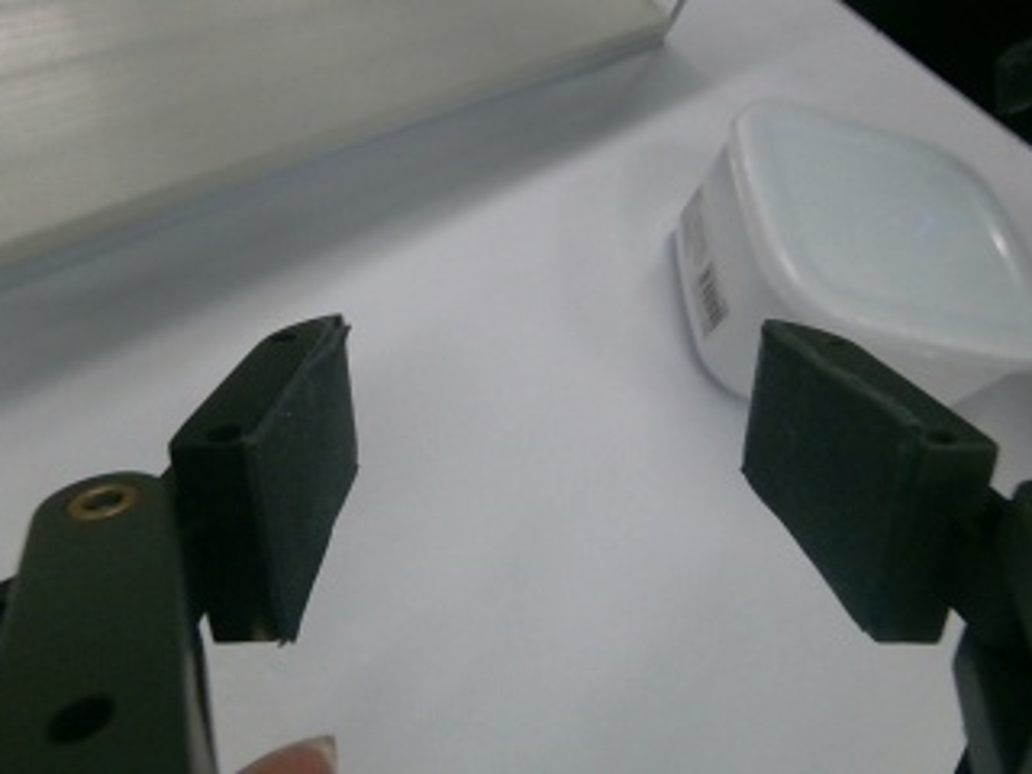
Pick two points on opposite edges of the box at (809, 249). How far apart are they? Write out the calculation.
Real size ≈ 13.3 cm
Opposite edges: (675, 245), (1026, 256)
Size in pixels = √((1026 - 675)² + (256 - 245)²) = 351 px
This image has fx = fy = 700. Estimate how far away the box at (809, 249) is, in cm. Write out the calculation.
Distance from the camera = focal length · real size / size in pixels = 700 · 13.3 / 351 = 26.5 cm
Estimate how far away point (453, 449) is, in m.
0.230
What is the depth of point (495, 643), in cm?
20.2
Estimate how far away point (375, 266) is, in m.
0.260
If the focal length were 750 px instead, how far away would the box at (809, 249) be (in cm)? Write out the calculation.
Distance from the camera = focal length · real size / size in pixels = 750 · 13.3 / 351 = 28.4 cm
